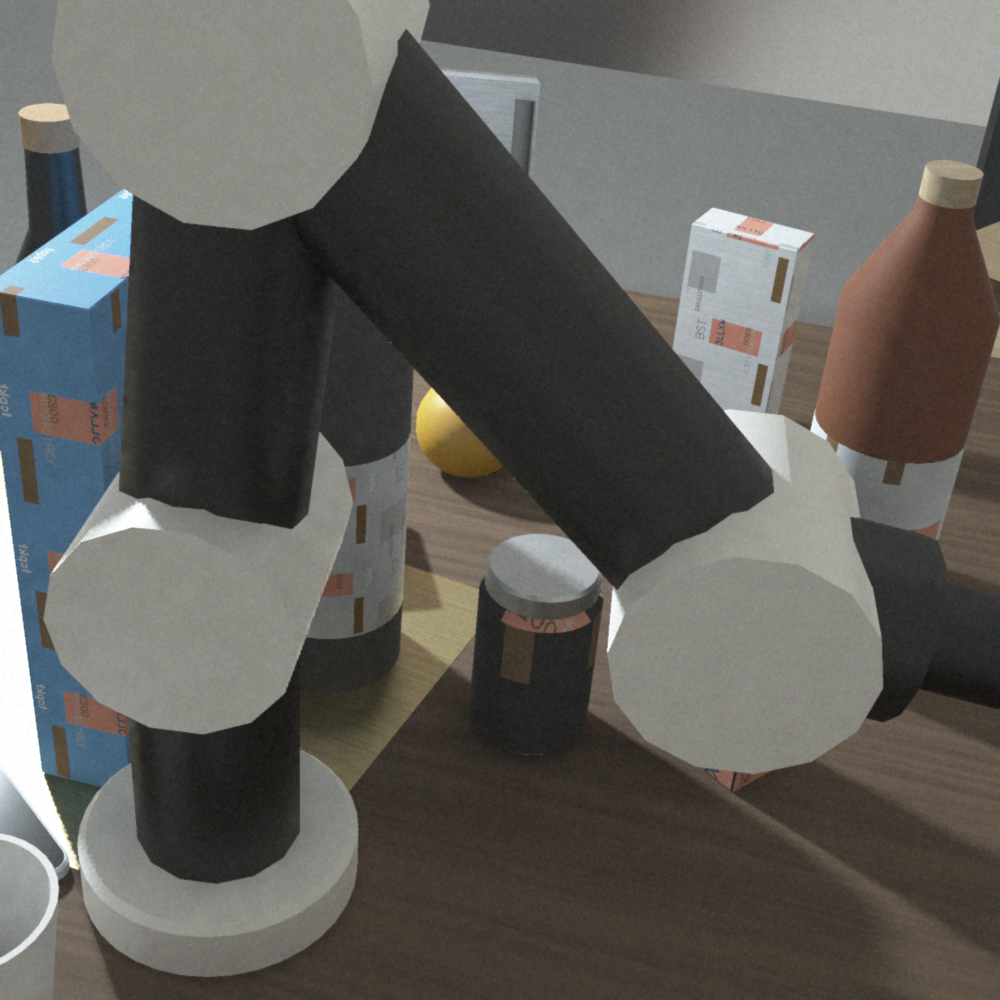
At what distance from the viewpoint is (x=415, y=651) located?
2.905 ft

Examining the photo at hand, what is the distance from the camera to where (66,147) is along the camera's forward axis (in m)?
0.765

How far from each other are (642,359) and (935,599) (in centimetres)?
14.9

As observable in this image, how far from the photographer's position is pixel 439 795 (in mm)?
783

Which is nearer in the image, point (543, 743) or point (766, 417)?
point (766, 417)

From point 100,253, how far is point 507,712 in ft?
1.064

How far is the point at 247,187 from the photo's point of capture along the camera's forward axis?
47.1cm

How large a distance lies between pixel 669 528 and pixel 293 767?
24.0cm

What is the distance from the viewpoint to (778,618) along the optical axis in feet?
1.730

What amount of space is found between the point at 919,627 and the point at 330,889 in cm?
30.5

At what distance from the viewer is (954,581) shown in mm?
994

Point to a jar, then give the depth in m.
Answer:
[535,644], 0.765 m

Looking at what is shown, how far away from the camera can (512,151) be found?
211.3 centimetres

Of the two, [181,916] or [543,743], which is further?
[543,743]

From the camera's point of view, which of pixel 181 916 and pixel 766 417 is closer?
pixel 766 417

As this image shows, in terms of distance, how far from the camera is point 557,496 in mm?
538

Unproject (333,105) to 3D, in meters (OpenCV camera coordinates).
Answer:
(-0.052, -0.124, 0.453)

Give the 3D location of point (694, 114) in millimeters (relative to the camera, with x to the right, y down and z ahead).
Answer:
(645, -1279, 4795)
